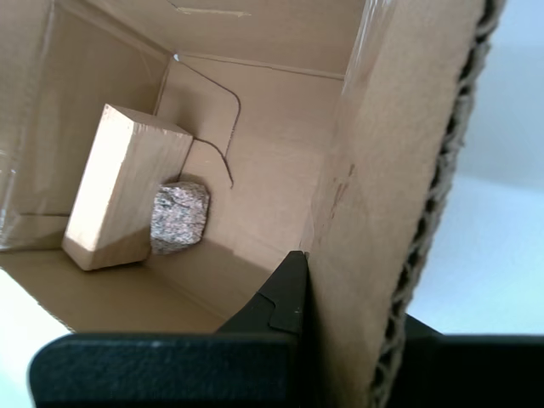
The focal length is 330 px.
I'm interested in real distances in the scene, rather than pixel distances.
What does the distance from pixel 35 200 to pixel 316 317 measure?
0.27 m

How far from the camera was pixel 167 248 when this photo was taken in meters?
0.27

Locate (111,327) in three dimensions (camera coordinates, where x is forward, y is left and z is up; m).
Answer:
(0.212, 0.108, -0.075)

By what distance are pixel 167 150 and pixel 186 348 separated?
245mm

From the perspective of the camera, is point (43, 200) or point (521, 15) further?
point (43, 200)

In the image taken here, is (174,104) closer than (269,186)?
No

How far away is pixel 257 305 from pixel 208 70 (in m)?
0.26

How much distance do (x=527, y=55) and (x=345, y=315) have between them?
200 mm

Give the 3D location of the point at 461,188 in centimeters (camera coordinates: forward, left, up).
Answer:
(19.4, -10.4, 1.3)

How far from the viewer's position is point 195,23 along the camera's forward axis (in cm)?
21.7

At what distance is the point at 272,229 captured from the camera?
24.6 centimetres

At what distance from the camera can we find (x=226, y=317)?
0.26 meters

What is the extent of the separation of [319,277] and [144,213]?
0.23m

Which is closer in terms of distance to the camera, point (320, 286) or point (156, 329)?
point (320, 286)

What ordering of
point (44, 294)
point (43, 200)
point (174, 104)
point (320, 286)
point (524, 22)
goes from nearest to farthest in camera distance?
point (320, 286) < point (524, 22) < point (44, 294) < point (43, 200) < point (174, 104)

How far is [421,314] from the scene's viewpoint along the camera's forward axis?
0.662 feet

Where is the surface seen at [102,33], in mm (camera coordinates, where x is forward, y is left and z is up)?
(246, 132, 131)

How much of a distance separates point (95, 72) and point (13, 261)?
152 millimetres

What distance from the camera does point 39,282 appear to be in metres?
0.23

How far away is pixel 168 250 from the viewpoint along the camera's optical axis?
26.8 cm

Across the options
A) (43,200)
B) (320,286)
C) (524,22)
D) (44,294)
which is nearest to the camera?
(320,286)

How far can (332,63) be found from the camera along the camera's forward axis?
0.21 metres

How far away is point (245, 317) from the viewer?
0.06 m
